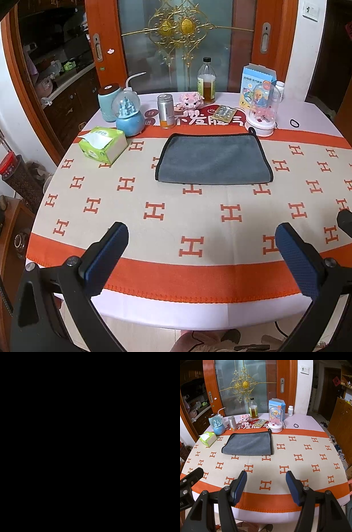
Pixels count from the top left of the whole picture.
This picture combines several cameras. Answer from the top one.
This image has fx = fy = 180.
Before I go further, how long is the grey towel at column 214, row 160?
29.6 centimeters
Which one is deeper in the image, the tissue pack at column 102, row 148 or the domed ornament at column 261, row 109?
the domed ornament
